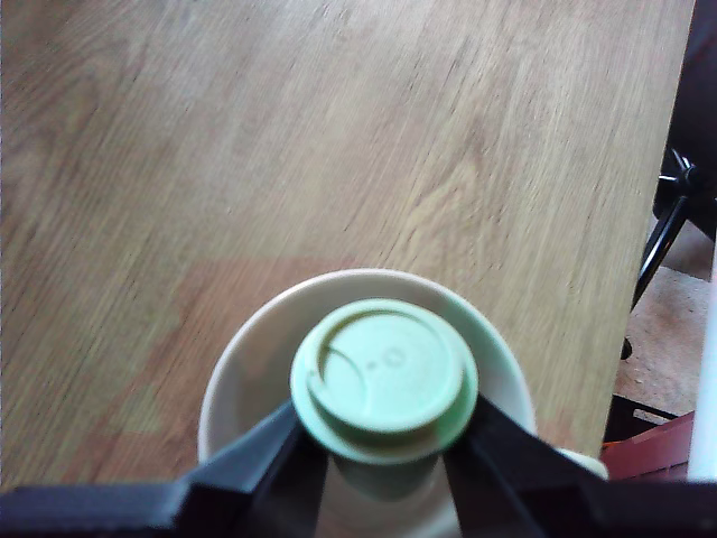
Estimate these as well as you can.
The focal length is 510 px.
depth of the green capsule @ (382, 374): 9.4 cm.
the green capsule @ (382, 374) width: 3.3 cm.
